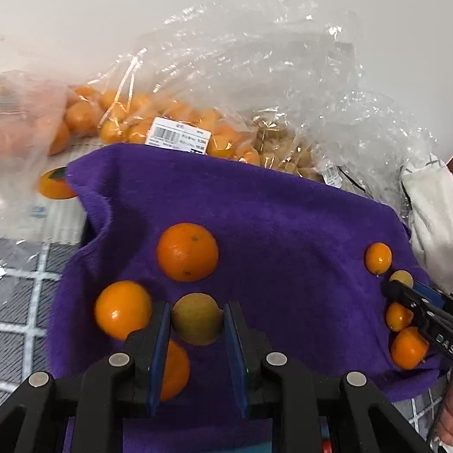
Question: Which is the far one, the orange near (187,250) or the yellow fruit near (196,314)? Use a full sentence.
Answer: From the camera's viewpoint, the farther of the orange near (187,250) and the yellow fruit near (196,314) is the orange.

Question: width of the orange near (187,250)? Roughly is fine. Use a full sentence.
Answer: The breadth of the orange near (187,250) is about 4 cm.

